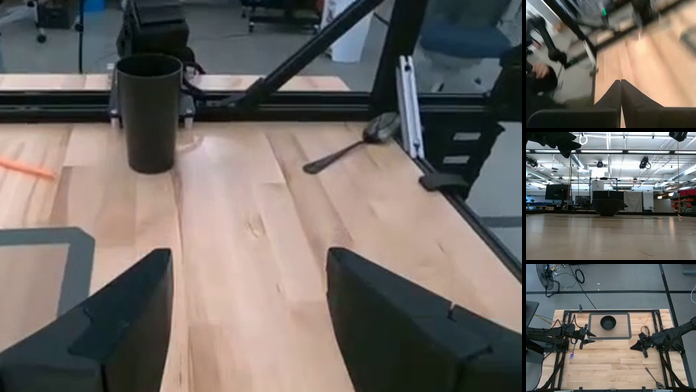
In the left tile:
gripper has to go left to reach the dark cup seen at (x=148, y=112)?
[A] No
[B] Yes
[B]
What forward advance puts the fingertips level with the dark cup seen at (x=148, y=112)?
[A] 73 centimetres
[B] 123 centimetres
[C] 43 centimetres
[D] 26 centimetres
[C]
